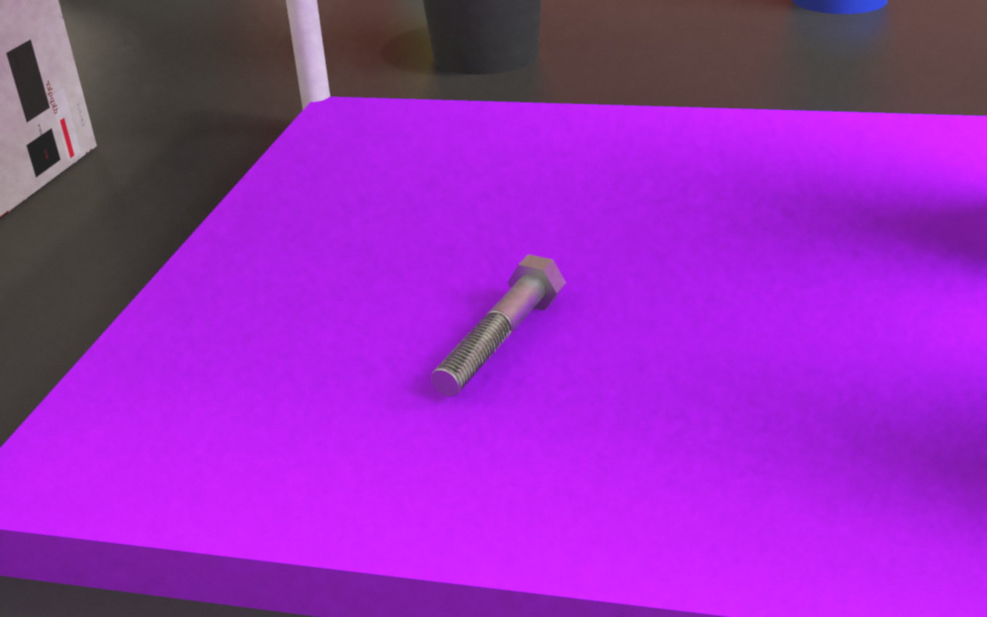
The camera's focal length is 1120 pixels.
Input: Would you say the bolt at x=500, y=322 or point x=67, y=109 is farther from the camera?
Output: point x=67, y=109
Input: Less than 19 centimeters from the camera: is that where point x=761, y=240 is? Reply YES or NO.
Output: NO
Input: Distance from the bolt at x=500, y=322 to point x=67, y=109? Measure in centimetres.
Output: 23.0
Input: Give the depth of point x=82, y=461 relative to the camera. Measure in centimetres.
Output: 25.3
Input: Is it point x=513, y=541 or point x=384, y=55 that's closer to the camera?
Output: point x=513, y=541
